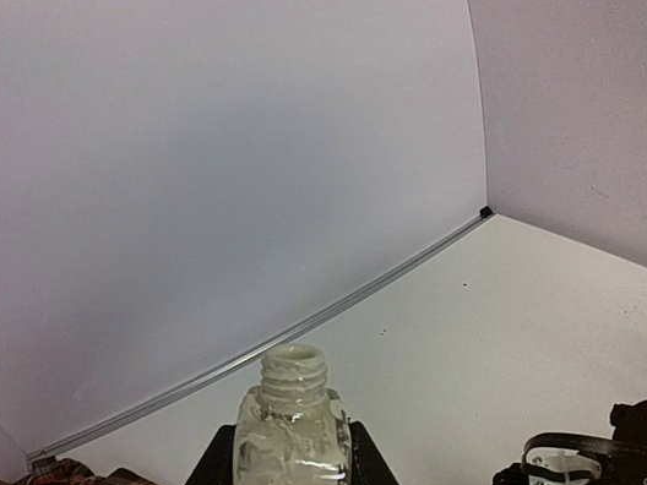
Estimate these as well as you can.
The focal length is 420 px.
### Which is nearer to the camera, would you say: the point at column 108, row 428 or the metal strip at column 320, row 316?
The point at column 108, row 428

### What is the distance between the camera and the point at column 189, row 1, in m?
0.494 metres

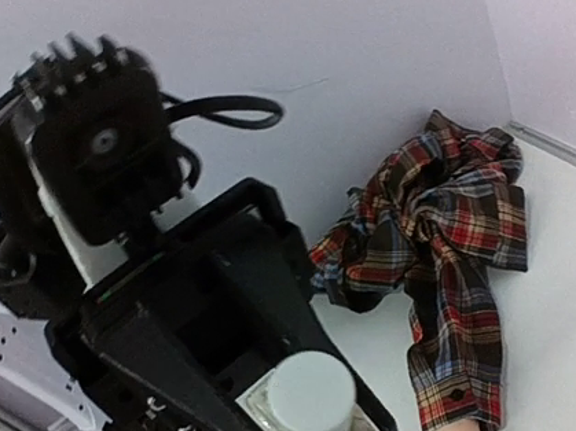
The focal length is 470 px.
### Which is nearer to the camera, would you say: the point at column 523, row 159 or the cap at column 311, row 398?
The cap at column 311, row 398

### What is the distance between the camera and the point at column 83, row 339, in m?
0.144 metres

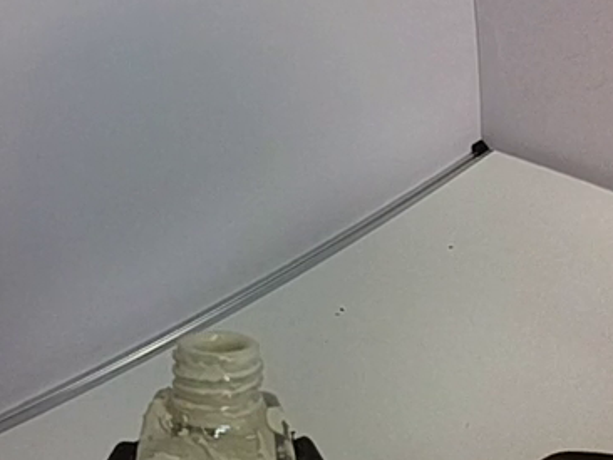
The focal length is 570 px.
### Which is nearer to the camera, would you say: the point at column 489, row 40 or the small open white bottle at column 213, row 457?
The small open white bottle at column 213, row 457

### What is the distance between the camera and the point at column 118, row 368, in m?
0.676 metres

